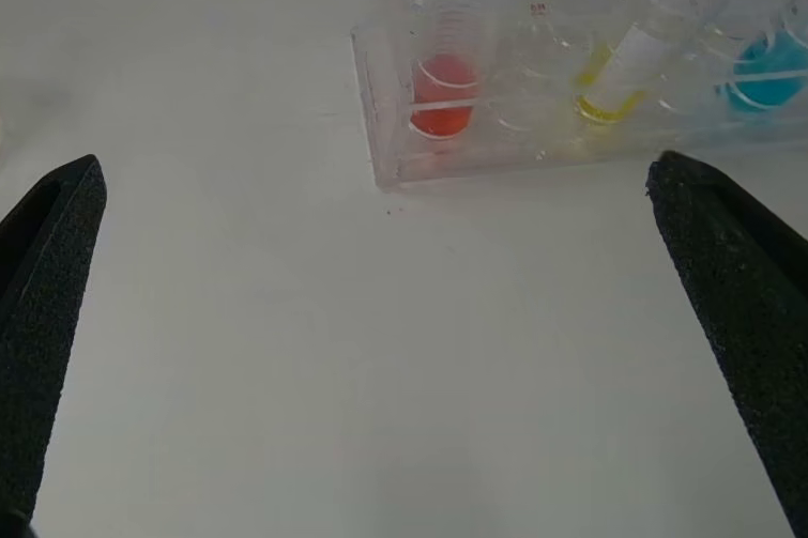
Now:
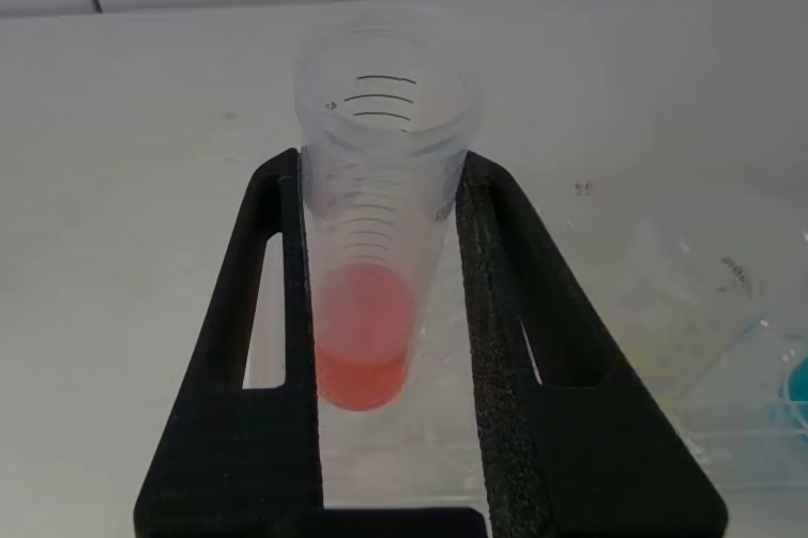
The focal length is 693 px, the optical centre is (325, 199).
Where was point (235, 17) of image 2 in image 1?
out of view
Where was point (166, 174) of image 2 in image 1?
out of view
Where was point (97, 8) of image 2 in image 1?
out of view
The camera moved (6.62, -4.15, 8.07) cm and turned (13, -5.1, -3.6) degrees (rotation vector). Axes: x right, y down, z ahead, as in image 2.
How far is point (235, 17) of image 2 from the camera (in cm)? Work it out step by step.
In image 1: out of view, so can't triangulate
Depth by eye ~ 37.4 cm
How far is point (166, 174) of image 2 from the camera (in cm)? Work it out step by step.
In image 1: out of view, so can't triangulate
Depth by eye ~ 31.3 cm
